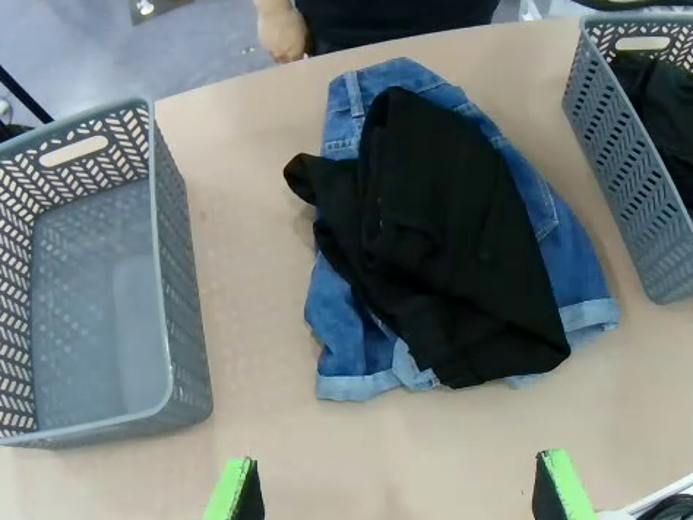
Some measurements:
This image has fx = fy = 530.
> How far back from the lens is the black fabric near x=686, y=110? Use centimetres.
43.5 centimetres
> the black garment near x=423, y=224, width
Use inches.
6.8 inches
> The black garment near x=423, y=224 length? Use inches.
10.5 inches
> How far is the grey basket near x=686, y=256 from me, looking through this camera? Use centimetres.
41.4 centimetres
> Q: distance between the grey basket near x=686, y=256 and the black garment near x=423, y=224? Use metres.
0.236 metres
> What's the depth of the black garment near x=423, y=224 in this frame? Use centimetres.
42.9 centimetres
